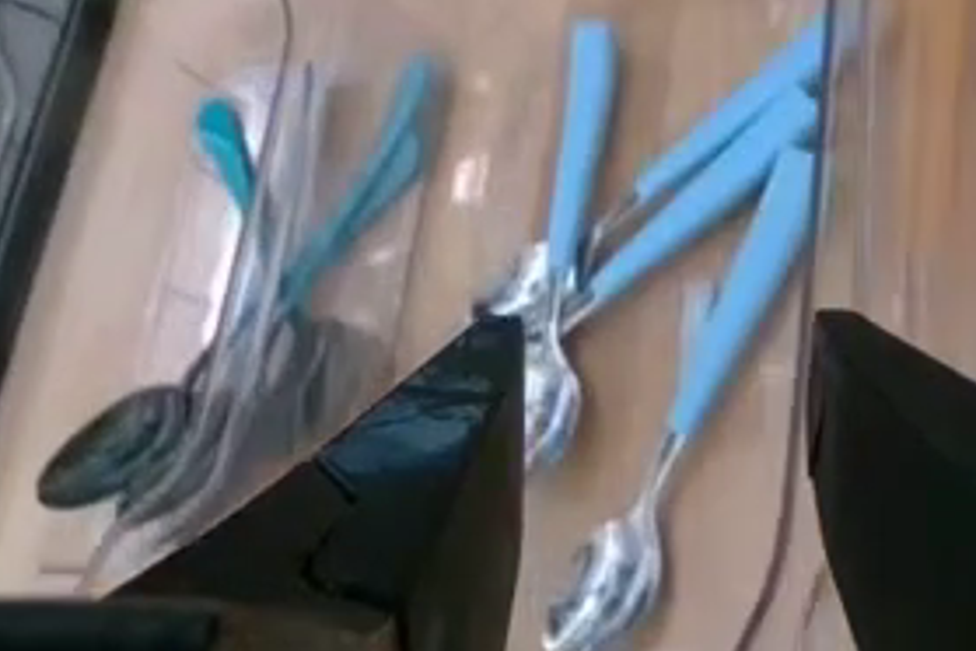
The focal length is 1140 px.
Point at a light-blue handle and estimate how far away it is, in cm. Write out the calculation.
Location: (771, 243)
Endpoints: (682, 434), (812, 155)
Apparent size = sqrt((812 - 682)^2 + (434 - 155)^2) = 308 px
Actual size: about 8.9 cm
Distance from the camera = focal length * actual size / apparent size = 1140 * 8.9 / 308 = 32.9 cm
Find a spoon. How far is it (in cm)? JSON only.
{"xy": [599, 607], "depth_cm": 31.2}
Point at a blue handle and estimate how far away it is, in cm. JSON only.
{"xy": [592, 57], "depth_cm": 39.3}
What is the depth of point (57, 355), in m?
0.53
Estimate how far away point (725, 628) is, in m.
0.31
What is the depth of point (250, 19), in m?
0.54
